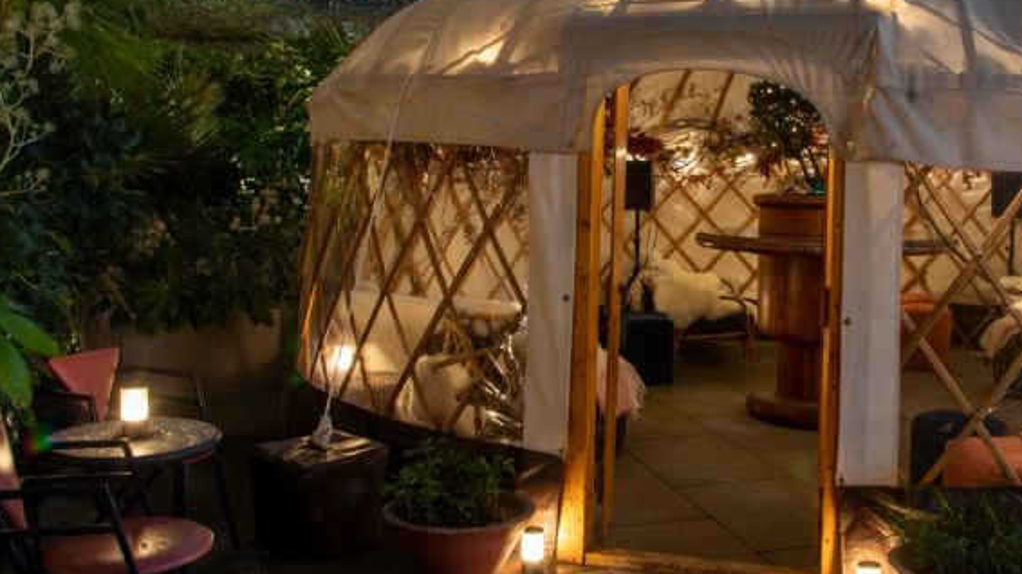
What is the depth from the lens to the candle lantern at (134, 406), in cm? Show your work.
Opposite edges: (134, 381), (134, 439)
Real size across the line of sight ≈ 15.5 cm
Apparent size = 439 - 381 = 58 px
Focal length ≈ 1170 px
Distance from the camera = focal length · real size / apparent size = 1170 · 15.5 / 58 = 312.7 cm
